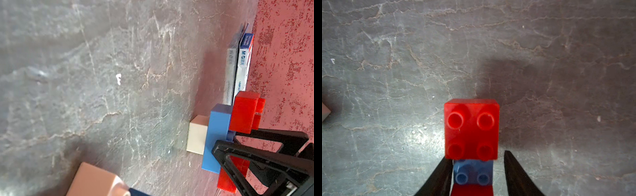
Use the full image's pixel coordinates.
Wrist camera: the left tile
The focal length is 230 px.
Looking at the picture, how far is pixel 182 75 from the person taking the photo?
0.689ft

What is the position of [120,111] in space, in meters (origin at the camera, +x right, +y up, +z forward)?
(-0.020, -0.007, 0.121)

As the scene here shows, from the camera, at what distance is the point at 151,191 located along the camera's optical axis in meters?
0.185

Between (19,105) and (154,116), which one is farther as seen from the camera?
(154,116)

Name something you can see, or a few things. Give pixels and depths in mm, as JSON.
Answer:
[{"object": "longer blue rectangle", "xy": [218, 138], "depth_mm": 245}]

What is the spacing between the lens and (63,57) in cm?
8.1

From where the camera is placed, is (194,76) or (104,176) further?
(194,76)

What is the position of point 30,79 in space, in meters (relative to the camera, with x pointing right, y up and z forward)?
(-0.040, 0.006, 0.069)

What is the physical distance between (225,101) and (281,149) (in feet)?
0.665

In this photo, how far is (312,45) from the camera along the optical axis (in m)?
0.656

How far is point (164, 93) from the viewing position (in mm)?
177

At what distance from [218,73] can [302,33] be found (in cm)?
41.7

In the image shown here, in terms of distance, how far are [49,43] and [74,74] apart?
16 millimetres

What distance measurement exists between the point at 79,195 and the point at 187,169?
0.217 metres

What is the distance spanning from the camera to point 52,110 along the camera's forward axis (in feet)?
0.256

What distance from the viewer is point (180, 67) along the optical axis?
199 millimetres

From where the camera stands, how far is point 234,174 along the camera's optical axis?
24.0 centimetres

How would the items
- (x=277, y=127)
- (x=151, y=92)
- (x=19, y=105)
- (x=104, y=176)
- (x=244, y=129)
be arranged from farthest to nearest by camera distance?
(x=277, y=127)
(x=244, y=129)
(x=151, y=92)
(x=104, y=176)
(x=19, y=105)
